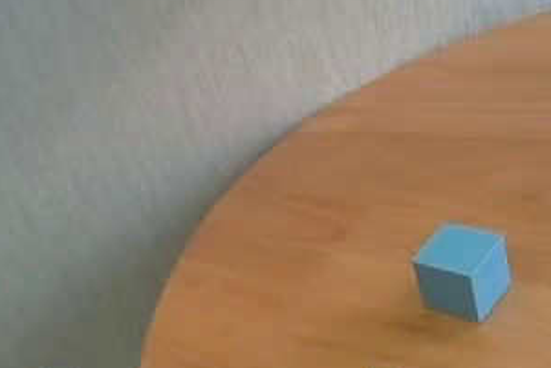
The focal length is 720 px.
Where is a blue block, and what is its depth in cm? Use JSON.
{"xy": [464, 270], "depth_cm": 32.2}
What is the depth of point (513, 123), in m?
0.45
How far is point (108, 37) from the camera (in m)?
0.49
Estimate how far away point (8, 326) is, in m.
0.55
